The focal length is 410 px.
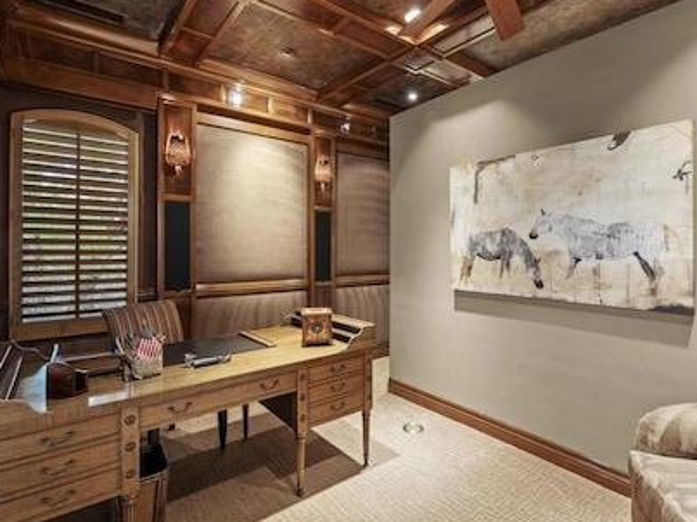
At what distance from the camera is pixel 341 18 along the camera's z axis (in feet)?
10.5

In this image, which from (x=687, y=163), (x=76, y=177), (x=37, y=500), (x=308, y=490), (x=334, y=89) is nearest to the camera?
(x=37, y=500)

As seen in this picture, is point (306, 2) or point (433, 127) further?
point (433, 127)

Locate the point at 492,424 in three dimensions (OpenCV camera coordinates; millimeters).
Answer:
(1168, 1303, 3246)

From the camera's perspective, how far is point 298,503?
8.21 ft

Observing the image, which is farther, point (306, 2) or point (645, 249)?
point (306, 2)

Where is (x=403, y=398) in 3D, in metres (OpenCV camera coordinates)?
(0.58, 1.37, 4.12)

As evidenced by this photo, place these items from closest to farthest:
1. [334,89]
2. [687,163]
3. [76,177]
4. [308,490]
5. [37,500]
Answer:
[37,500], [687,163], [308,490], [76,177], [334,89]

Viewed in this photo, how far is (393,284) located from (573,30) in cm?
283

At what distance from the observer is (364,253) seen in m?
5.57

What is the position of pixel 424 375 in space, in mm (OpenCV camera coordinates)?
(752, 1094, 3913)

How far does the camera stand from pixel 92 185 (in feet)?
11.9

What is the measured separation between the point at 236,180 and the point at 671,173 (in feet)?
12.3

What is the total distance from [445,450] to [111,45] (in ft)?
14.1

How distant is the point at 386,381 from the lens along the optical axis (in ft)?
15.4

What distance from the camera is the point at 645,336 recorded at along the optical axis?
7.72ft

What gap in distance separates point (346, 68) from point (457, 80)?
1.22 meters

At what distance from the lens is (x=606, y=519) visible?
222cm

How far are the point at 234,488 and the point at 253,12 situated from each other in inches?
137

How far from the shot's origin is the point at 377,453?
3.04 meters

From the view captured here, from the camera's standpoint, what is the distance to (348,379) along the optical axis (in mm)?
2672

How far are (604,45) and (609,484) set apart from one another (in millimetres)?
2789

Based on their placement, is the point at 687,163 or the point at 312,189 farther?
the point at 312,189
